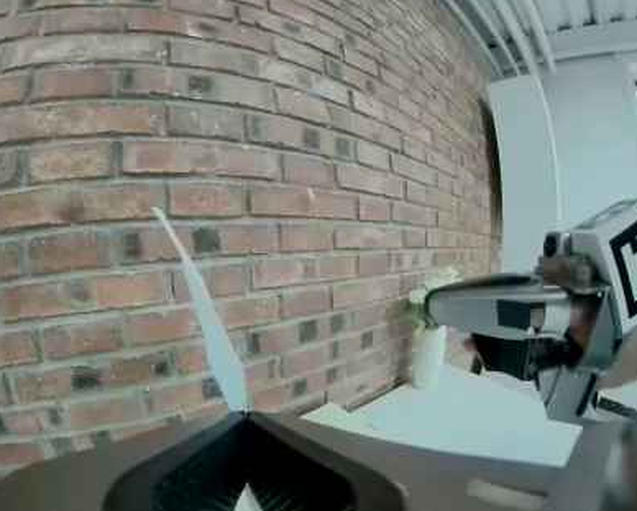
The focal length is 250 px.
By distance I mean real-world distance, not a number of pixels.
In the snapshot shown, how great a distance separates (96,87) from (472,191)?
118.6cm

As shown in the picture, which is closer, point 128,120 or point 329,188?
point 128,120

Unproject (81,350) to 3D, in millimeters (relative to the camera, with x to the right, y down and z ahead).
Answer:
(-301, 117, 208)

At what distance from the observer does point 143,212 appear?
10.57 inches

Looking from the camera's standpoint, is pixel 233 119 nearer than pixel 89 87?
No

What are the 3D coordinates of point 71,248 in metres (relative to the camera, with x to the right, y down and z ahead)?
(-0.294, -0.020, 0.208)

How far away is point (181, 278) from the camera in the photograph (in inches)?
11.92

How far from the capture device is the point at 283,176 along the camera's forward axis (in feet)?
1.34

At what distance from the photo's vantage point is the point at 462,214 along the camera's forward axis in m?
0.92

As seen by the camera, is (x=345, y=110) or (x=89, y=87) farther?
(x=345, y=110)

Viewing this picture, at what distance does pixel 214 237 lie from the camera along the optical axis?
0.33m

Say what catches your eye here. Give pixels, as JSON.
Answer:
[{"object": "sheet", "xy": [219, 347]}]

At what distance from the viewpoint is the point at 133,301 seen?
0.26m

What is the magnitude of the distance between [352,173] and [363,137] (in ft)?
0.32

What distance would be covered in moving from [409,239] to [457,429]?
475 mm

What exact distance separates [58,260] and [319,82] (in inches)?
20.97

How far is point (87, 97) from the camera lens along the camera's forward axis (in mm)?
212

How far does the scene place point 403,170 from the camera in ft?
2.09
